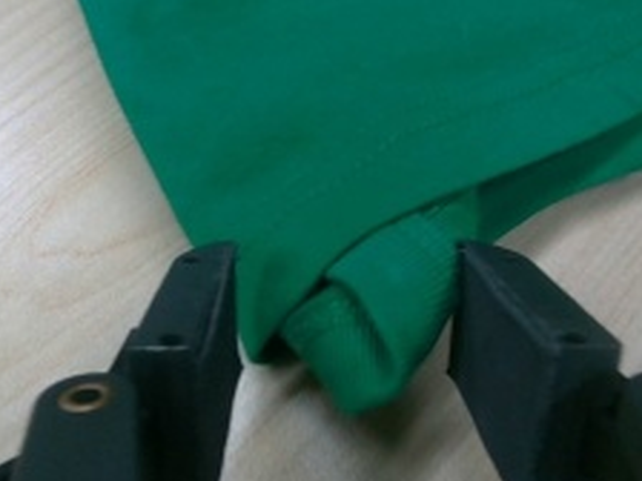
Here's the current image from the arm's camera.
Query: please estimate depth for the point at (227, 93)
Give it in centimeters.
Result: 16.5
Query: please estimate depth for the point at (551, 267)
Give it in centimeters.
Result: 13.7
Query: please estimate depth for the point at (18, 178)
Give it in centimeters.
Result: 16.0
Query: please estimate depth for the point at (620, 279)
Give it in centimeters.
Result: 13.4
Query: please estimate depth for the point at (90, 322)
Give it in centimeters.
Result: 13.7
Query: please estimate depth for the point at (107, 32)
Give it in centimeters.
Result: 18.0
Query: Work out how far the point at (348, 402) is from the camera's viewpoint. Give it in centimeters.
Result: 9.4
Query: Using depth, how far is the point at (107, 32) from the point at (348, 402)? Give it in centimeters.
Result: 13.8
